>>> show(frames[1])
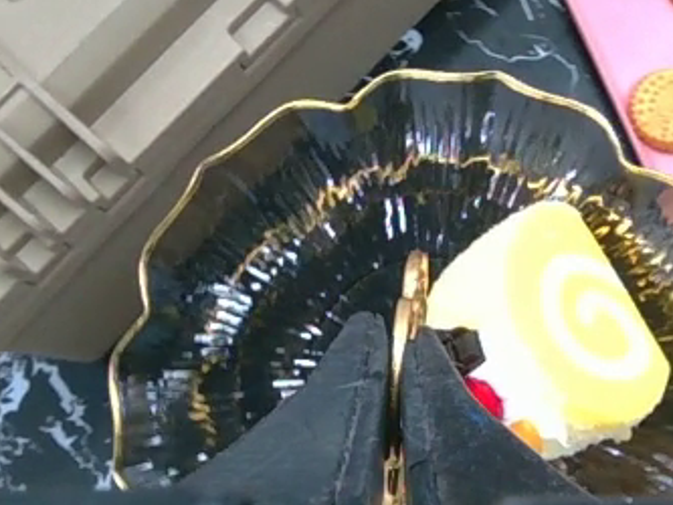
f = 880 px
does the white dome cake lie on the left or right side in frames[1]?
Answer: right
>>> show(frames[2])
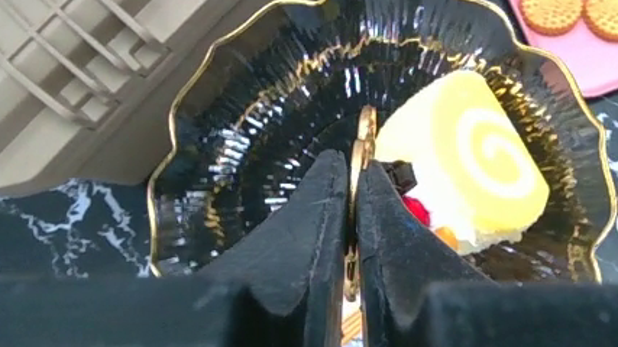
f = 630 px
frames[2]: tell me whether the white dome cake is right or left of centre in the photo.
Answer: right
